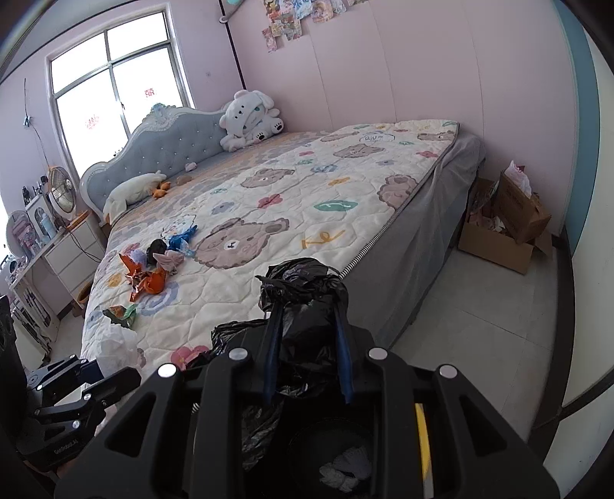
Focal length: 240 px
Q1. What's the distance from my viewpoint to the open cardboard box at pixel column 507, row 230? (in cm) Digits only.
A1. 90.5

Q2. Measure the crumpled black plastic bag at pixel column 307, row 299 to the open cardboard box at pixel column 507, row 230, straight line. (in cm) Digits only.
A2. 130.7

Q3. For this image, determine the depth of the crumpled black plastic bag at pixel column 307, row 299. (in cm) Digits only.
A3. 11.9

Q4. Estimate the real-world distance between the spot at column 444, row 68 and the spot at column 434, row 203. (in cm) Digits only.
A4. 107.0

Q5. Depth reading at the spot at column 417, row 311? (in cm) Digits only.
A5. 84.7

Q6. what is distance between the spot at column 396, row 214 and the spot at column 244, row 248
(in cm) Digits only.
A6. 33.7

